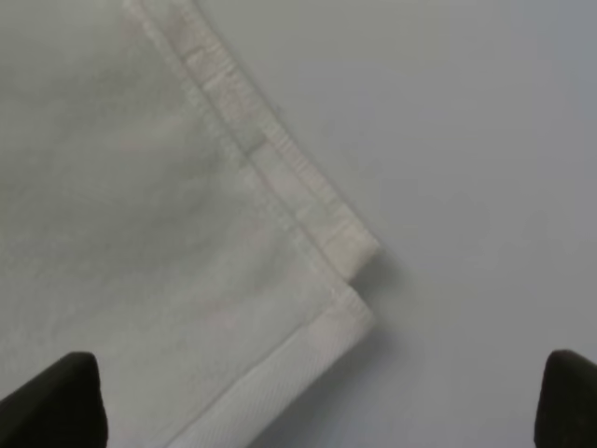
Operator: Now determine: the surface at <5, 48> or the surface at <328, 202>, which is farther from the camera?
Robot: surface at <328, 202>
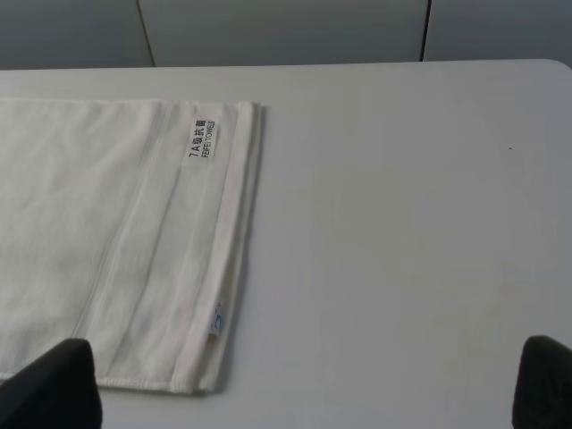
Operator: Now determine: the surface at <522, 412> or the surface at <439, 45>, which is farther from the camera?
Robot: surface at <439, 45>
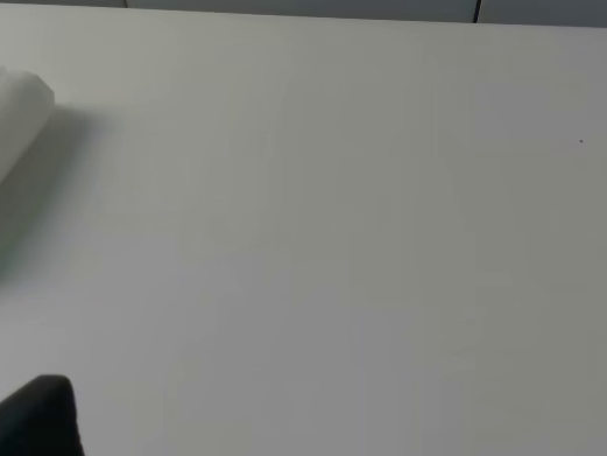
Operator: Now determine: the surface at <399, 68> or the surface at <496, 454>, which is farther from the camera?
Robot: surface at <399, 68>
